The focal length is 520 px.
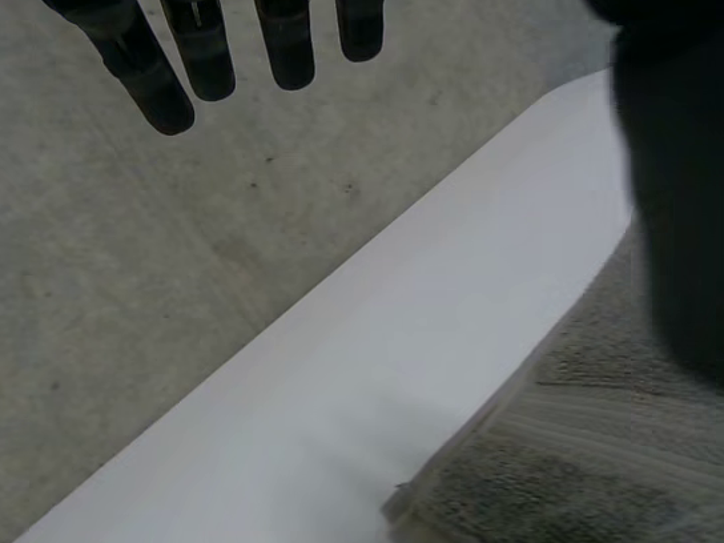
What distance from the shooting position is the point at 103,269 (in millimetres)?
578

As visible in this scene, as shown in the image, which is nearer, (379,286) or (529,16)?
(379,286)

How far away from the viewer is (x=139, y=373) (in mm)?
597

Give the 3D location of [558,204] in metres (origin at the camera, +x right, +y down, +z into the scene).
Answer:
(0.194, -0.066, 0.508)

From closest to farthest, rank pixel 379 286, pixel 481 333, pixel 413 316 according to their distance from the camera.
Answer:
pixel 481 333, pixel 413 316, pixel 379 286

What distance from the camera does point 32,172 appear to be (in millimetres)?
545

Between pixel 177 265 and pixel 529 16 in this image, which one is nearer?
pixel 177 265

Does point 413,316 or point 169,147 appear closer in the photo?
point 413,316

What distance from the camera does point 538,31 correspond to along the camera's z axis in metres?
0.893

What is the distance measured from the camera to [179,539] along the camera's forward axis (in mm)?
373

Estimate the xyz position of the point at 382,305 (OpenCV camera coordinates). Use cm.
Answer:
(2.1, 3.4, 52.8)

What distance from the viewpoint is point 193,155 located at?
0.621m

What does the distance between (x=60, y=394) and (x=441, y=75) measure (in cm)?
66.1

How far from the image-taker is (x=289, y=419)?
0.431 meters

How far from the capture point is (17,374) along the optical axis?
0.542 m

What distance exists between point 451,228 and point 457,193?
11.1 centimetres

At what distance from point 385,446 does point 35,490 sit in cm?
42.8

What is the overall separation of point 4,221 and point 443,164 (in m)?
0.566

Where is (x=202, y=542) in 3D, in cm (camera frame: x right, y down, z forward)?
(-10.6, 18.1, 35.4)

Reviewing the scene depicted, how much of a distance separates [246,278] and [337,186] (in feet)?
0.576

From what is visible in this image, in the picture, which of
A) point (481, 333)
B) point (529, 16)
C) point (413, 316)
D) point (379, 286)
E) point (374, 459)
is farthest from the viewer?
point (529, 16)

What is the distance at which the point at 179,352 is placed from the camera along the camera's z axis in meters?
0.618

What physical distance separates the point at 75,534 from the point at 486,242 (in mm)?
465
